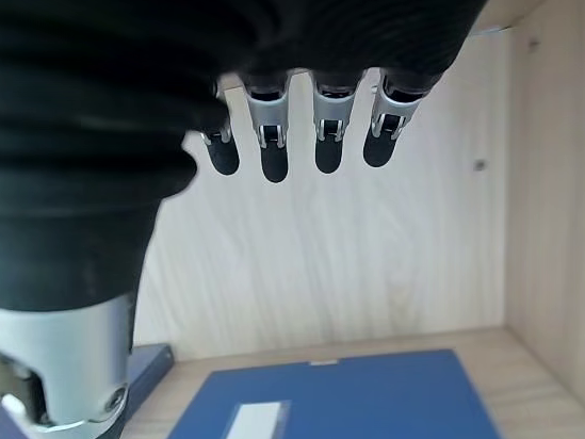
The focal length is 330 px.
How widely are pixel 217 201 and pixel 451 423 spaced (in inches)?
13.94

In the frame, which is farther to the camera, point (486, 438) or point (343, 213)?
point (343, 213)

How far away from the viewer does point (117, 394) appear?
69 millimetres

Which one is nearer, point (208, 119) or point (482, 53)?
point (208, 119)

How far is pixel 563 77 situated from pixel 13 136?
427 mm

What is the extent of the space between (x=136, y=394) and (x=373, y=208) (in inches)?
15.66

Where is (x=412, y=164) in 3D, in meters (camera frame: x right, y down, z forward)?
(0.148, -0.067, 0.436)

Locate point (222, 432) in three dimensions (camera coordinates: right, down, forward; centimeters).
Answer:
(-6.7, 20.4, 30.6)

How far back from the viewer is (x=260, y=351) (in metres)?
0.50

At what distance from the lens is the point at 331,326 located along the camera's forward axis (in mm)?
487

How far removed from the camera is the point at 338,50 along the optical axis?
74mm

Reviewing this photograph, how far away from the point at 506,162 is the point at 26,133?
49.6cm

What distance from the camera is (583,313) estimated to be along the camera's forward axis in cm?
32.2

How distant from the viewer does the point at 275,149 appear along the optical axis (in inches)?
6.83

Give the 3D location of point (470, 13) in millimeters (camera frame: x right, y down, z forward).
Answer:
(35, -41, 73)

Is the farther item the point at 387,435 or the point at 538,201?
the point at 538,201

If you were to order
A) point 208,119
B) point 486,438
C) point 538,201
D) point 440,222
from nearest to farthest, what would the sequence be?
point 208,119
point 486,438
point 538,201
point 440,222

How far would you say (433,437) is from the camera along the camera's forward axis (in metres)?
0.27

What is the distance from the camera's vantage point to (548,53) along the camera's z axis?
13.99 inches

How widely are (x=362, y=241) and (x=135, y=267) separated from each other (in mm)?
417

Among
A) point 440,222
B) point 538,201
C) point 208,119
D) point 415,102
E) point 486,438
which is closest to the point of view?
point 208,119

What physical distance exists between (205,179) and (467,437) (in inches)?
15.45

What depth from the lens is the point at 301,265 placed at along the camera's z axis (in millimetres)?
471
